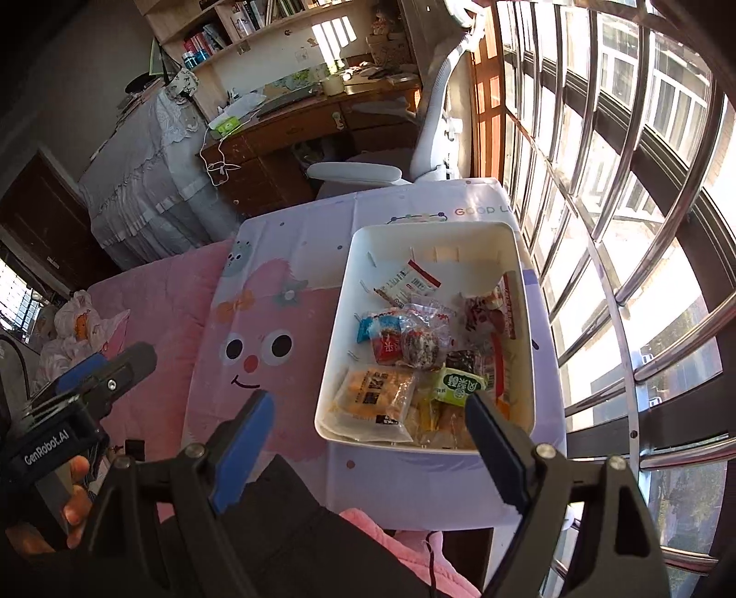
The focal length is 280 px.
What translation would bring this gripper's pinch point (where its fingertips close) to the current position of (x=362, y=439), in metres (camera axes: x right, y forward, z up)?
(-0.009, 0.155, -0.097)

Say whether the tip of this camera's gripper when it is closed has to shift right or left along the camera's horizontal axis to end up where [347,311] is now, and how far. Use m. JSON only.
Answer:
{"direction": "left", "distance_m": 0.032}

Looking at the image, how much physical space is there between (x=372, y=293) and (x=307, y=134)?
3.413ft

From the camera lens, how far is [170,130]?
100.9 cm

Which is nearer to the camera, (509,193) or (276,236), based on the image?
(276,236)

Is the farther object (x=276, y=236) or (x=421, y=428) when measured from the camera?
(x=276, y=236)

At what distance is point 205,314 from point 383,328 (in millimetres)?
647

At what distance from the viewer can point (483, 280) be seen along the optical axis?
42.9 cm

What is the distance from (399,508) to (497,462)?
31.2 cm

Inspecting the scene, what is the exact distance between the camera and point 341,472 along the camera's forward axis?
35.3cm

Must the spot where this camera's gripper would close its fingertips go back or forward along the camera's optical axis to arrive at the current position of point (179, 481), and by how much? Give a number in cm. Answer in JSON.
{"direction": "back", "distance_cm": 7.3}

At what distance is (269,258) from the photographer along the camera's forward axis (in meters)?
0.597

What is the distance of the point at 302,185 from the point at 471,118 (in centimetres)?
119.3

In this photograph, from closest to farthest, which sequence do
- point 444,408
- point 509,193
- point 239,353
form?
point 444,408
point 239,353
point 509,193

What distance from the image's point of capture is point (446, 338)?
0.360m

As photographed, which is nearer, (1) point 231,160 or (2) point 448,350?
(2) point 448,350

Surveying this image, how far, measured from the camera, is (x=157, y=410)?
652 millimetres

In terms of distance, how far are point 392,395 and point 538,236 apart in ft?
2.088

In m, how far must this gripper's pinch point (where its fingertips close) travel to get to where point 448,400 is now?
0.202

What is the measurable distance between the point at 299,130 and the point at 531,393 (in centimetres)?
132.7

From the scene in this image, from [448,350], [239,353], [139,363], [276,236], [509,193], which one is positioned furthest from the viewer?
[509,193]

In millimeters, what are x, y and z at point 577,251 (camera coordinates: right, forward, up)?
(405, 425, 126)

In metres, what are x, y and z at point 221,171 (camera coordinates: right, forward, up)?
(-0.801, 1.228, 0.784)

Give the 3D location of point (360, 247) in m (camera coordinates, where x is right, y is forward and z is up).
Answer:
(-0.015, 0.446, 0.112)

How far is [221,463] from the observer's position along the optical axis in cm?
6.7

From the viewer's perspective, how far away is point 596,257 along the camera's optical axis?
1.107 ft

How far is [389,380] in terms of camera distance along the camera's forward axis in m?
0.334
